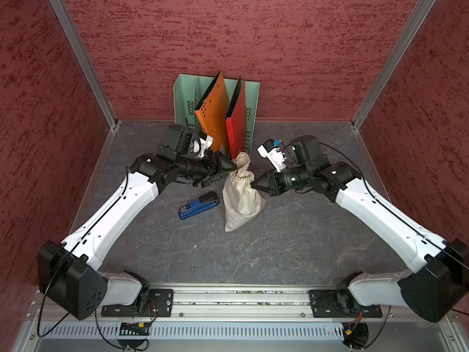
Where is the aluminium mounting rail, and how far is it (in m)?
(185, 303), 0.770 m
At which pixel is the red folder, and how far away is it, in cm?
(235, 119), 84.1 cm
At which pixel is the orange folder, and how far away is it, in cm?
(213, 109), 93.3 cm
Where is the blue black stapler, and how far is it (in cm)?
(209, 200), 94.0 cm
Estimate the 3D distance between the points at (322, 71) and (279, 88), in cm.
18.5
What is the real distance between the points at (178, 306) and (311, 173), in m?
0.559
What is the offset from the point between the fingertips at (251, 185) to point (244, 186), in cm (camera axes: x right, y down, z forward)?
-2.0, 0.1, -1.0
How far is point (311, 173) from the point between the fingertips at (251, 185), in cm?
20.3
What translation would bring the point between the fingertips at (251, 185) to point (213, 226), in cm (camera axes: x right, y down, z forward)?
-11.7, 17.1, 16.2
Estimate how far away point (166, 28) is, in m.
0.914
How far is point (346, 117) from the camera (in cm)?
126.3
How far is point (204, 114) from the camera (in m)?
0.863
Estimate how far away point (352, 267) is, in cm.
82.8
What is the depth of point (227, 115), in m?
0.822
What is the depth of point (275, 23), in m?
0.899
